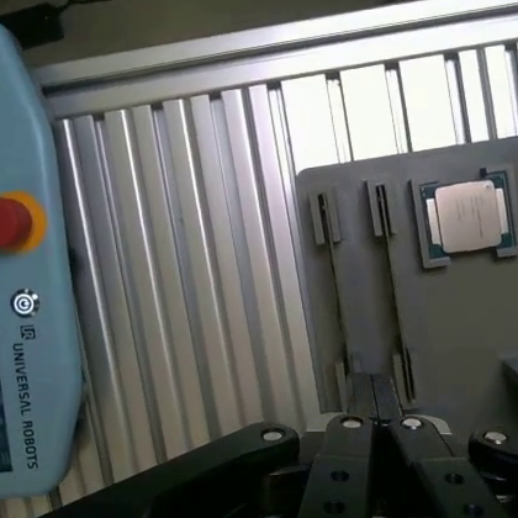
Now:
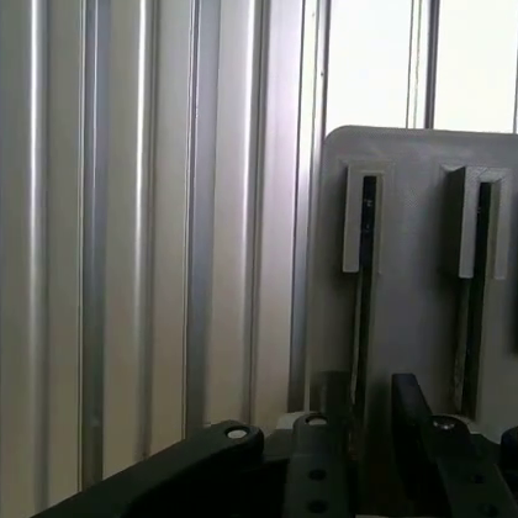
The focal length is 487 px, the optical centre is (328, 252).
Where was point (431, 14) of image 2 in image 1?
[341, 95]
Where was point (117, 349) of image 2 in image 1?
[206, 315]
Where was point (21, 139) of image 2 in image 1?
[133, 211]
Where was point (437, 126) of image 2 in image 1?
[355, 158]
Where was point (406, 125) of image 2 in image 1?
[339, 161]
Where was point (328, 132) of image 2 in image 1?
[297, 174]
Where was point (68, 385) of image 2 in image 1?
[183, 340]
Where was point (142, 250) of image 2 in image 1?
[209, 258]
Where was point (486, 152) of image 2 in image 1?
[383, 167]
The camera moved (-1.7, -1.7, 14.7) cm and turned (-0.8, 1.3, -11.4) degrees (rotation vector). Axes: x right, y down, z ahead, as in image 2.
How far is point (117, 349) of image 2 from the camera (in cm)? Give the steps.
Same point in image 1: (206, 315)
Lens distortion: small
Without the rotation = (206, 315) rotated by (0.8, -1.3, 11.4) degrees = (185, 282)
Shift in x = 185 - 117 = 68 px
Pixels from centre = 185 - 328 = -143 px
Depth = (focal length * move right - pixels from centre * move ahead) / shift = (487 * (-1.7) - (-143) * 14.7) / 68 = (-827.9 - (-2102.1)) / 68 = 1274.2 / 68 = 18.7 cm
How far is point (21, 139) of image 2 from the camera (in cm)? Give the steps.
Same point in image 1: (133, 211)
Lens distortion: small
Without the rotation = (133, 211) rotated by (0.8, -1.3, 11.4) degrees = (133, 165)
Shift in x = 133 - 21 = 112 px
Pixels from centre = 133 - 328 = -195 px
Depth = (focal length * move right - pixels from centre * move ahead) / shift = (487 * (-1.7) - (-195) * 14.7) / 112 = (-827.9 - (-2866.5)) / 112 = 2038.6 / 112 = 18.2 cm
